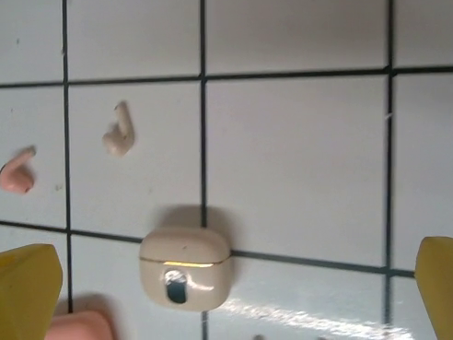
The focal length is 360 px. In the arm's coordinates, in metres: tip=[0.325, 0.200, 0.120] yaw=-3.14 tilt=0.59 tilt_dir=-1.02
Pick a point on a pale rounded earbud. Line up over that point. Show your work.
Pale rounded earbud: pixel (119, 140)
Going straight down, the gripper lands at: (301, 195)
Error right in the picture ≈ -0.110 m
Error up in the picture ≈ 0.031 m
Picture right, in the arm's axes = (cos(yaw), sin(yaw)) = (cos(-3.14), sin(-3.14)) = (-1.000, -0.002)
Picture up, in the arm's axes = (-sin(yaw), cos(yaw)) = (0.002, -1.000)
Move = error right · picture right + error up · picture up = -0.110 · (-1.000, -0.002) + 0.031 · (0.002, -1.000) = (0.110, -0.031) m
Target = tip + move = (0.325, 0.200) + (0.110, -0.031) = (0.435, 0.169) m
Length of the move = √(0.110² + (-0.031)²) = 0.114 m
Lined up before the move (within 0.02 m)? 0.114 ≥ 0.02, so no
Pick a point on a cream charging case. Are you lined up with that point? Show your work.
Cream charging case: pixel (186, 272)
Going straight down, the gripper lands at: (301, 195)
Error right in the picture ≈ -0.059 m
Error up in the picture ≈ -0.040 m
Picture right, in the arm's axes = (cos(yaw), sin(yaw)) = (cos(-3.14), sin(-3.14)) = (-1.000, -0.002)
Picture up, in the arm's axes = (-sin(yaw), cos(yaw)) = (0.002, -1.000)
Move = error right · picture right + error up · picture up = -0.059 · (-1.000, -0.002) + (-0.040) · (0.002, -1.000) = (0.059, 0.040) m
Target = tip + move = (0.325, 0.200) + (0.059, 0.040) = (0.384, 0.240) m
Length of the move = √(0.059² + 0.040²) = 0.071 m
Lined up (within 0.02 m)? 0.071 ≥ 0.02, so no
